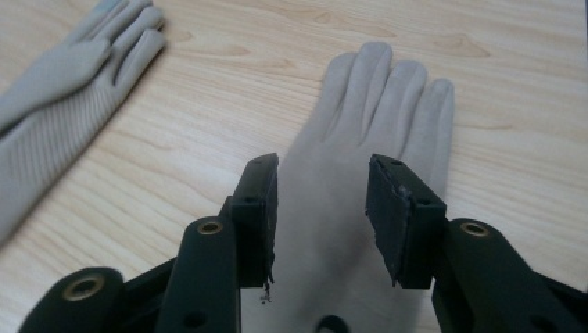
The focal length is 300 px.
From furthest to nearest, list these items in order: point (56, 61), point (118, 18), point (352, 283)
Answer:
point (118, 18)
point (56, 61)
point (352, 283)

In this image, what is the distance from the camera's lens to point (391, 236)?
0.08 metres

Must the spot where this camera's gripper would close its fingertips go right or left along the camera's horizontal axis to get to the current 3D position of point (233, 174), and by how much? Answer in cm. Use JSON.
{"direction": "left", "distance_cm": 4.3}

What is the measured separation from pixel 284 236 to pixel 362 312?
0.05 meters

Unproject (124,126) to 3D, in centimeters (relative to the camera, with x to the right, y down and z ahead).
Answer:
(-10.8, -2.5, 19.1)

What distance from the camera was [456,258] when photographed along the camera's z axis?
62mm

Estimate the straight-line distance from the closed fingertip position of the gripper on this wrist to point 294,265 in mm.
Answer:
53

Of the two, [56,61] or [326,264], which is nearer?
[326,264]

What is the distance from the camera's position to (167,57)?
223 mm

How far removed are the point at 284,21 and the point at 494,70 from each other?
157mm

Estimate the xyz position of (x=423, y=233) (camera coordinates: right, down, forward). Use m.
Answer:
(0.031, 0.016, 0.073)

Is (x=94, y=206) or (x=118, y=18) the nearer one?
(x=94, y=206)

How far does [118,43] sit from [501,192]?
0.26 metres

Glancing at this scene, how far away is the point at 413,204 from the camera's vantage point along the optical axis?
72mm

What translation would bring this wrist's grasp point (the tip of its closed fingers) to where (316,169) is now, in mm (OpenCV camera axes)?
(4, -4, 58)

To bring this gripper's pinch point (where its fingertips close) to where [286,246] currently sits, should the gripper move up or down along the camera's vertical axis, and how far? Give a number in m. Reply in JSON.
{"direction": "down", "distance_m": 0.033}

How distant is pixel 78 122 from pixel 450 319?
218 mm

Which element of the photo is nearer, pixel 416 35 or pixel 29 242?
pixel 29 242

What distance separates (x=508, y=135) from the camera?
179 mm

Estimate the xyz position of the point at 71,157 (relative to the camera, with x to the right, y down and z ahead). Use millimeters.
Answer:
(-133, -5, 179)

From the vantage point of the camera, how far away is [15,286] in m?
0.14

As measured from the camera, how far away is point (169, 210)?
0.531ft

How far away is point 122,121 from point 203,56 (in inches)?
2.91

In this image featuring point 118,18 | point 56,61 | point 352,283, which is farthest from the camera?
point 118,18

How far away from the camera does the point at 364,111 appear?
0.19 m

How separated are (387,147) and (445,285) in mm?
119

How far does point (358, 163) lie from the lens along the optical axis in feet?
0.56
